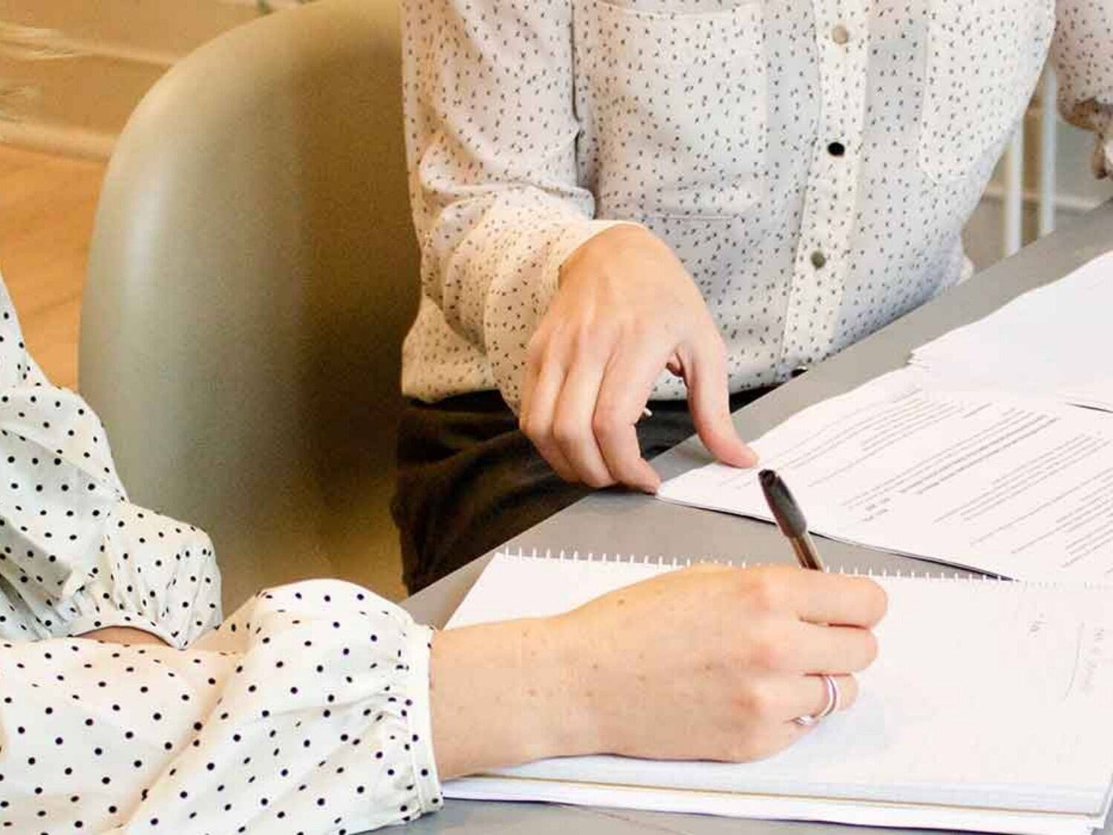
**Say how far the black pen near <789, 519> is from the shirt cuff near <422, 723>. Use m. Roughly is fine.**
0.2

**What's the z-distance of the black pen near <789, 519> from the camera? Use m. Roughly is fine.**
1.2

